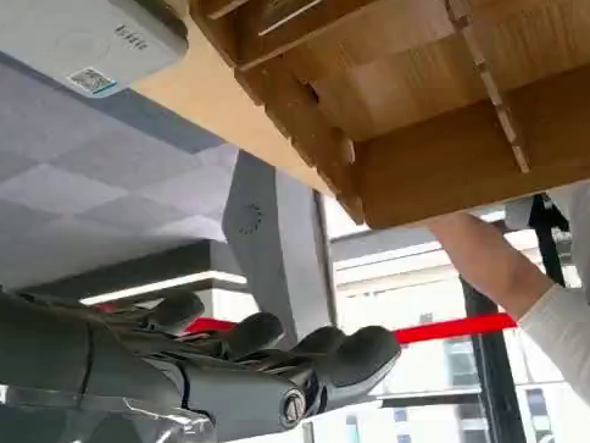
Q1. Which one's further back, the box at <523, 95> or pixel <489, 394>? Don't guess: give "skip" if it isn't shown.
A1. pixel <489, 394>

